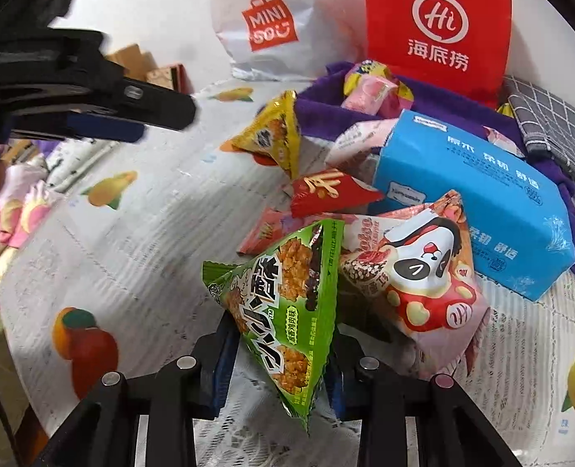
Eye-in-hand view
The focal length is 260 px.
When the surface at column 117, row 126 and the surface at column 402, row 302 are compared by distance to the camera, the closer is the surface at column 402, row 302.
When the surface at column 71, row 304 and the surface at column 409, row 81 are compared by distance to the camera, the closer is the surface at column 71, row 304.
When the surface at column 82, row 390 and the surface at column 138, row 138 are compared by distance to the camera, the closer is the surface at column 82, row 390.
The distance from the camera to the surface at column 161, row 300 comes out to 139 mm.
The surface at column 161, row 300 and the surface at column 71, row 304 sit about 87 mm from each other.
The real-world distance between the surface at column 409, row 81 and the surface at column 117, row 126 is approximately 379 mm.
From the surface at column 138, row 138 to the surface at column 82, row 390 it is 172 mm.
